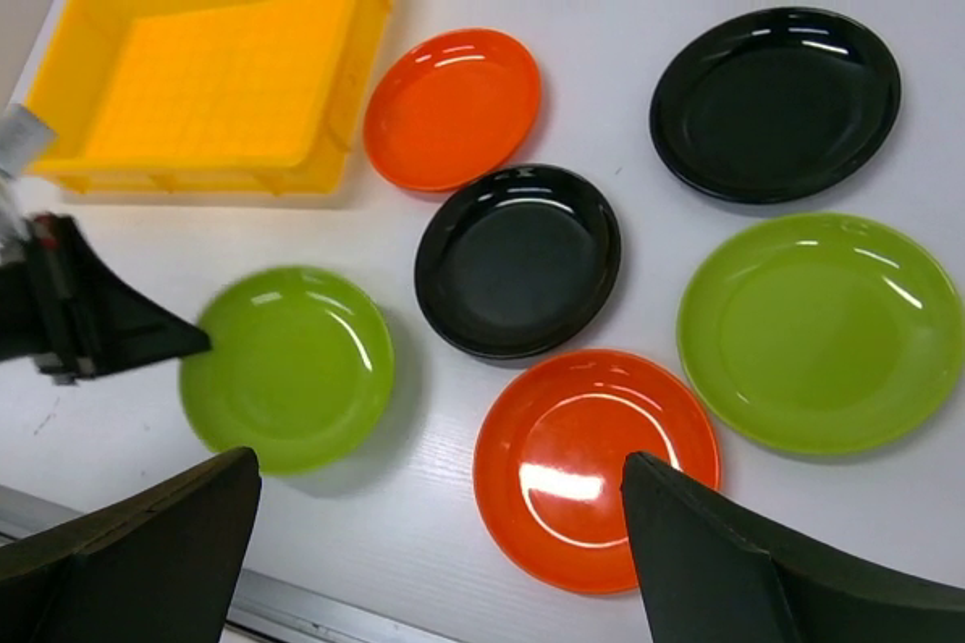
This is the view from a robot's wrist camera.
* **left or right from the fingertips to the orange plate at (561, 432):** right
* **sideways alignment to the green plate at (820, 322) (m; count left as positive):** -0.221
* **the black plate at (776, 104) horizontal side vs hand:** right
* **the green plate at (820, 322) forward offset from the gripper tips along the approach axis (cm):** 19.4
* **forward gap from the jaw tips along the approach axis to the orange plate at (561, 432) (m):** 0.163
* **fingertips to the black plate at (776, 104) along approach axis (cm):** 34.1
